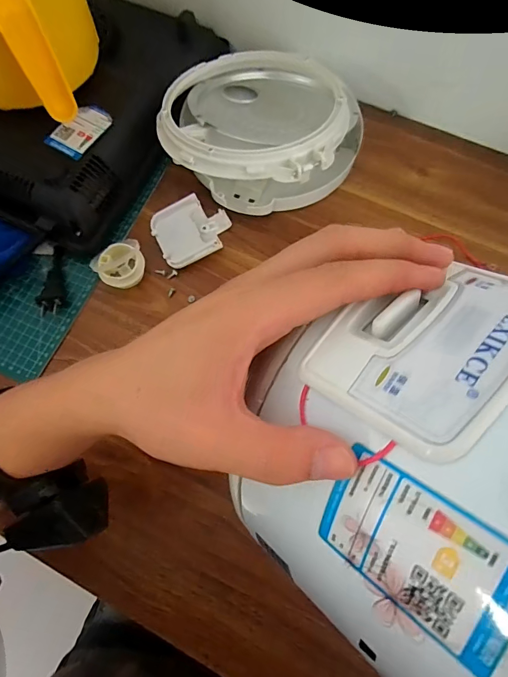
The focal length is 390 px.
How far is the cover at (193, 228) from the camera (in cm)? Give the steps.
Endpoints: (159, 247), (225, 211)
Real size ~ 8.2 cm
Apparent size = sqrt((225 - 159)**2 + (247 - 211)**2) = 75 px
Depth = focal length * real size / apparent size = 390 * 8.2 / 75 = 42.6 cm
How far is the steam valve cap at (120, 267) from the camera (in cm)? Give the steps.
Endpoints: (89, 264), (145, 264)
Real size ~ 5.8 cm
Apparent size = 145 - 89 = 56 px
Depth = focal length * real size / apparent size = 390 * 5.8 / 56 = 40.4 cm
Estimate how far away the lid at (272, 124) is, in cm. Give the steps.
Endpoints: (156, 130), (363, 130)
Real size ~ 22.4 cm
Apparent size = 363 - 156 = 207 px
Depth = focal length * real size / apparent size = 390 * 22.4 / 207 = 42.2 cm
